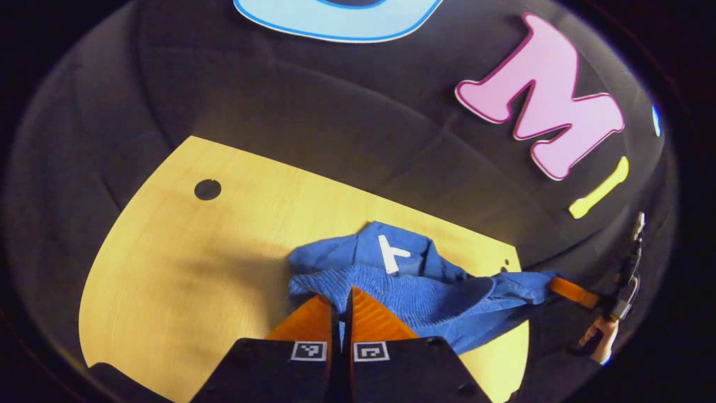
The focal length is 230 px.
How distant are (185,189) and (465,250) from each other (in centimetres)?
74.3

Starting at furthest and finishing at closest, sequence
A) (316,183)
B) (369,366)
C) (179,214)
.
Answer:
(316,183)
(179,214)
(369,366)

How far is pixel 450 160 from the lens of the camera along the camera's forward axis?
1.342 feet

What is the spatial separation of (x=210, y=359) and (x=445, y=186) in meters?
0.613

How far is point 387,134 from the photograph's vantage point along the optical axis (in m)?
0.383

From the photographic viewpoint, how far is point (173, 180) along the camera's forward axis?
0.383 m

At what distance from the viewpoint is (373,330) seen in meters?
0.090

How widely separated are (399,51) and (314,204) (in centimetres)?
38.1

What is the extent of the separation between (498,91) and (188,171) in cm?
62.8

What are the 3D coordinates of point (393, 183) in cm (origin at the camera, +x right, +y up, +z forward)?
(8.1, 4.6, 50.5)

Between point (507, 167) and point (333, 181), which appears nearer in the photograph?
point (507, 167)

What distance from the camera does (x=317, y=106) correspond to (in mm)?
347

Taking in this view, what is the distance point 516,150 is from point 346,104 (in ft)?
1.076

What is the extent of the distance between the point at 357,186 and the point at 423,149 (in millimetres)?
199

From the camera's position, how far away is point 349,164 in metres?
0.473

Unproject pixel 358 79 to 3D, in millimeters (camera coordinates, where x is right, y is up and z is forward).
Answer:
(4, 206, 289)

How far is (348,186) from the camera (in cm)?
54.8

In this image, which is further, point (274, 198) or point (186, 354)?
point (274, 198)

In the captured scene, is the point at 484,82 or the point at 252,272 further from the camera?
the point at 252,272

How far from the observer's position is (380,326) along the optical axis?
9.3 cm

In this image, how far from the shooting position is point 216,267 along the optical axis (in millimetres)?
337

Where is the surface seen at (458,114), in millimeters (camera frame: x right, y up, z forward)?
(163, 158, 313)

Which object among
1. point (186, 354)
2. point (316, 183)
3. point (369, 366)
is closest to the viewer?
point (369, 366)
